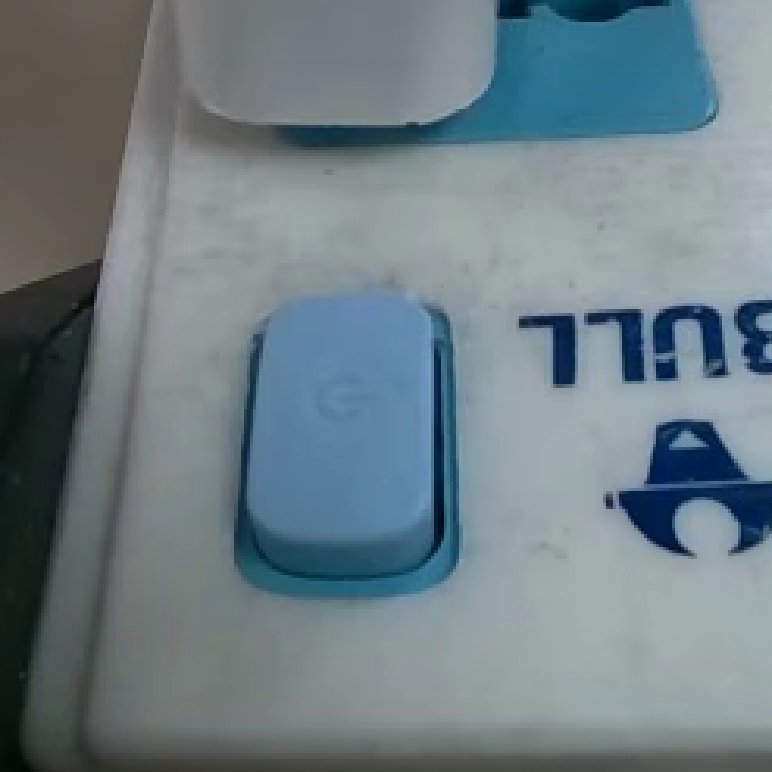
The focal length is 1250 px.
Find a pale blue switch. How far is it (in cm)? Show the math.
Location: (345, 461)
Endpoints: (248, 437), (439, 437)
Span in the image = 439 - 248 = 191 px
Real span ~ 1.1 cm
Distance from the camera = focal length * real span / span in the image = 1250 * 1.1 / 191 = 7.2 cm
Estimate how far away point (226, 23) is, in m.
0.08
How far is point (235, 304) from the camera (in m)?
0.08
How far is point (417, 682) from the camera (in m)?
0.07
